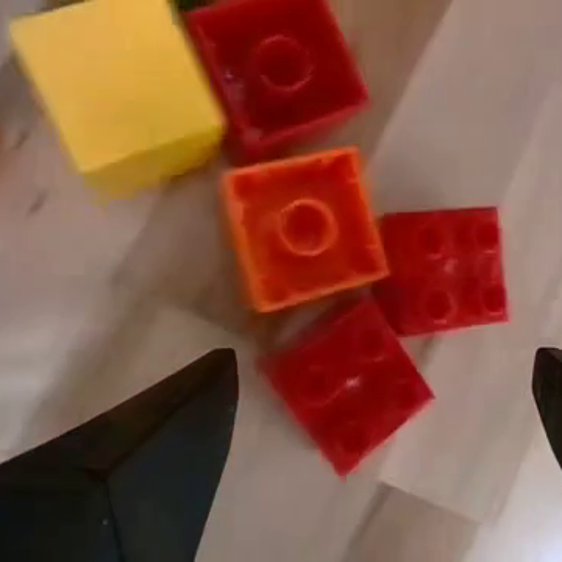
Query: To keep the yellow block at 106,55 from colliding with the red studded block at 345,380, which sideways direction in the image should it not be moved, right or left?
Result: right
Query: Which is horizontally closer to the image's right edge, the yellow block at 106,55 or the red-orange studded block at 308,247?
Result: the red-orange studded block
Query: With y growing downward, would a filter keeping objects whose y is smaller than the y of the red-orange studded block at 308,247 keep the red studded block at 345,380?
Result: no
